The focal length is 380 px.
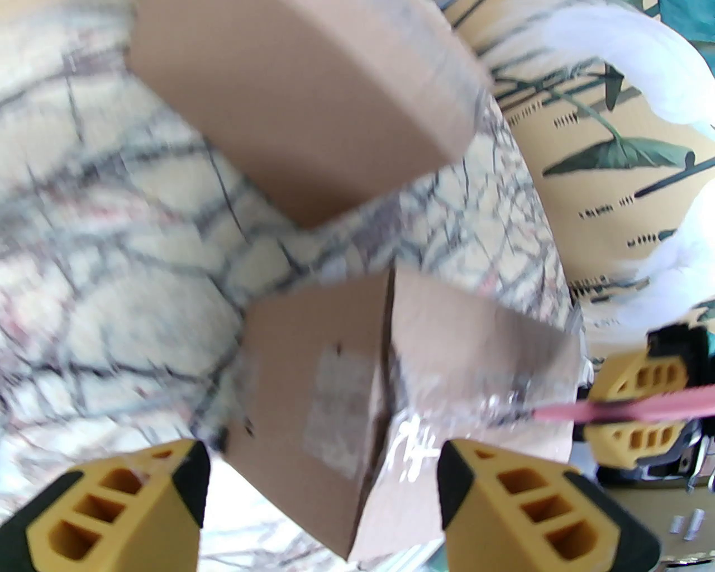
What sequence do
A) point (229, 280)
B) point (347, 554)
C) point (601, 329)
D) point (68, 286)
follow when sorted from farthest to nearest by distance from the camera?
point (601, 329) → point (229, 280) → point (68, 286) → point (347, 554)

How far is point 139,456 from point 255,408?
0.157 metres

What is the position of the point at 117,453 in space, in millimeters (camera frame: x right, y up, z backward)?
(-148, -129, -212)

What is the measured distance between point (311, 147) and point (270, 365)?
0.140 m

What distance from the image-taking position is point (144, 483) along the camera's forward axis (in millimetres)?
64

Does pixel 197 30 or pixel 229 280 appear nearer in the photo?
pixel 197 30

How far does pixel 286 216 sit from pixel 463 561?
0.287 metres

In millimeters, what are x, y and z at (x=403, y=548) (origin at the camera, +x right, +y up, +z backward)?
(37, -126, -132)

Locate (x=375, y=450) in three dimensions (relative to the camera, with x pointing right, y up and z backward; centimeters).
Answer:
(2.0, -6.8, -13.1)

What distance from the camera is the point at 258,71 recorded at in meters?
0.199

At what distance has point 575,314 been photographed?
0.661 meters

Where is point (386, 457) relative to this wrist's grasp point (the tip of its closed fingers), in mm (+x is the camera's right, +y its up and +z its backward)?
(29, -25, -39)

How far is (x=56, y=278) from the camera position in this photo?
209 millimetres

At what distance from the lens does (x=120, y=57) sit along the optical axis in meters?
0.247

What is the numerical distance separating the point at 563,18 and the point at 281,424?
767 millimetres

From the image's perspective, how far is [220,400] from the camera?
0.262m

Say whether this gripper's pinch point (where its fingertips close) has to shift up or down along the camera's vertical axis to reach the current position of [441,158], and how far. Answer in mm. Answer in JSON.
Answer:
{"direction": "up", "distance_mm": 109}

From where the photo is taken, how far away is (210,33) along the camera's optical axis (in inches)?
7.29

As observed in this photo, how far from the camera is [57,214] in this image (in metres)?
0.213

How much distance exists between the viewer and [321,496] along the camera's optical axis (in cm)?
14.5

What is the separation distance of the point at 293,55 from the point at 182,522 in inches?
8.27

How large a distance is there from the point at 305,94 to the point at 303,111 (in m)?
0.014

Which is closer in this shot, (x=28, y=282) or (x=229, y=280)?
(x=28, y=282)

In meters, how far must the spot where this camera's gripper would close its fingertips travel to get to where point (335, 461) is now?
0.062

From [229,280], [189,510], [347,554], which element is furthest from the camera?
[229,280]

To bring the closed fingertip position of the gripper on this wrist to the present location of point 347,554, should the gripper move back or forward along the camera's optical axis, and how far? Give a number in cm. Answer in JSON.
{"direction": "forward", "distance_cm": 2.6}

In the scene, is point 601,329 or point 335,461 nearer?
point 335,461
